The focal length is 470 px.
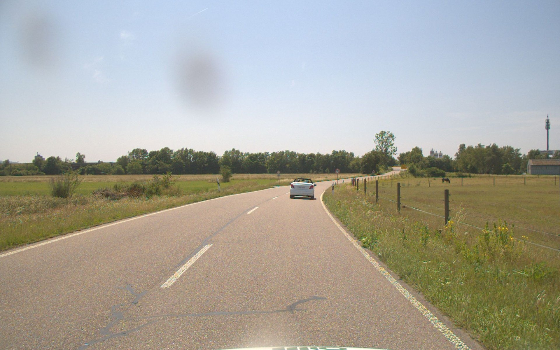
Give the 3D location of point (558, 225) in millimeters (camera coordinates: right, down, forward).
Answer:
(12033, 2226, 20698)

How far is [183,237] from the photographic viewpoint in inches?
435

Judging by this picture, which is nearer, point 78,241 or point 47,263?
point 47,263

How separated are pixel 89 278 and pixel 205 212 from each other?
37.7 ft

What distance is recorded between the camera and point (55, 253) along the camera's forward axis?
27.9 feet

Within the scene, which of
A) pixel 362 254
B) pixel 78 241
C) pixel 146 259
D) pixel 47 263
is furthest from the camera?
pixel 78 241

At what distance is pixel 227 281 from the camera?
6682 mm

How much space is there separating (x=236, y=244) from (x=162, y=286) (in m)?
3.88

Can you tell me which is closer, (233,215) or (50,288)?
(50,288)

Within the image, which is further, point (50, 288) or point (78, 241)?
point (78, 241)

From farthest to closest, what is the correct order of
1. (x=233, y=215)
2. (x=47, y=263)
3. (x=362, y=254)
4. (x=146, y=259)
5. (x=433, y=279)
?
(x=233, y=215), (x=362, y=254), (x=146, y=259), (x=47, y=263), (x=433, y=279)

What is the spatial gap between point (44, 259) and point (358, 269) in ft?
17.2

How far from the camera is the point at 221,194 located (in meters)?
30.9

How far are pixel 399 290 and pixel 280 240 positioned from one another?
184 inches

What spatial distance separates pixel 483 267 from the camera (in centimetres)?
774

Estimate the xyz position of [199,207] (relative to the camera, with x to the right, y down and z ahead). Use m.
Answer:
(-3.75, 1.48, 20.80)

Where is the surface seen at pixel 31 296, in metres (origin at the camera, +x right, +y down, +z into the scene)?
(-3.05, 1.42, 5.67)

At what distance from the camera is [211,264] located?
25.9 feet

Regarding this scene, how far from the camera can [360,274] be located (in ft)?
24.1

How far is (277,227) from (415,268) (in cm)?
702

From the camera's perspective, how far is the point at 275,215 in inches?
690

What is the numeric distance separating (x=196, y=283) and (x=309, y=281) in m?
1.63

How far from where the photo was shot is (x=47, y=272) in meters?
7.08
